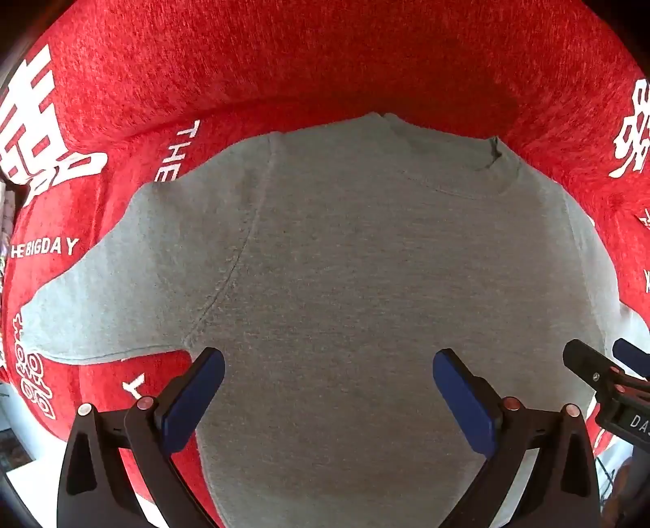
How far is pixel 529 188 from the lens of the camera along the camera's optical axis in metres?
0.167

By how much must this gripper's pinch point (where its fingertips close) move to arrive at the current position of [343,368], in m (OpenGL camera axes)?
(0.010, -0.017, -0.003)

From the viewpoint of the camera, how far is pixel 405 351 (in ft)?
0.446

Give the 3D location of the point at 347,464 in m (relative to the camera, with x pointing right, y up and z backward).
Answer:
(0.013, -0.116, -0.121)

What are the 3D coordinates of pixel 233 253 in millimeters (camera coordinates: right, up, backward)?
(-58, 14, -151)

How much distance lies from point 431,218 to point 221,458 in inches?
8.55

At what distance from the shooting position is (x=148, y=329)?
0.142 m

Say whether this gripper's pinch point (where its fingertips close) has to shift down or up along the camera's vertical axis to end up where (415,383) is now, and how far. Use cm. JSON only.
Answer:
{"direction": "down", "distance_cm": 2.8}

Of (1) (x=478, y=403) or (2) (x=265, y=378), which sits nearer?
(1) (x=478, y=403)

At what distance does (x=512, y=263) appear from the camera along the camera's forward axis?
0.515ft

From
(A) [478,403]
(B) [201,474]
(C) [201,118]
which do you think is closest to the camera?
(A) [478,403]

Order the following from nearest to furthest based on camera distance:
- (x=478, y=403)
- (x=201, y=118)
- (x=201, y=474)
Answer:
(x=478, y=403)
(x=201, y=474)
(x=201, y=118)

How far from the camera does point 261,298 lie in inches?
5.66

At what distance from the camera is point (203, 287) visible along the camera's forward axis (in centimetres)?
14.5

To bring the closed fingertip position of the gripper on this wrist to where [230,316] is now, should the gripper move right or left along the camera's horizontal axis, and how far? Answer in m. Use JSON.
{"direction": "left", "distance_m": 0.057}

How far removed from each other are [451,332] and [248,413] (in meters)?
0.134

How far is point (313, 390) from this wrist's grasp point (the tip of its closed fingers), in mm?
31

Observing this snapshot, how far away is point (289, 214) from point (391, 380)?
0.119 m

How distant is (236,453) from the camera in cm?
12.4

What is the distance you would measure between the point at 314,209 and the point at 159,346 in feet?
0.467

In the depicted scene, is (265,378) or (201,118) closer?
(265,378)

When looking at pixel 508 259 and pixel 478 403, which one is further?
pixel 508 259

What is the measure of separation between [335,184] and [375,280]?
0.233 feet

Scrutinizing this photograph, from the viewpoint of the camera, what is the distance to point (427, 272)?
0.148m

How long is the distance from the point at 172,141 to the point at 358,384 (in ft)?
0.857

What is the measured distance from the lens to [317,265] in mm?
148

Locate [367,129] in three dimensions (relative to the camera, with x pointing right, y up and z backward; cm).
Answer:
(3.4, 11.8, -17.6)
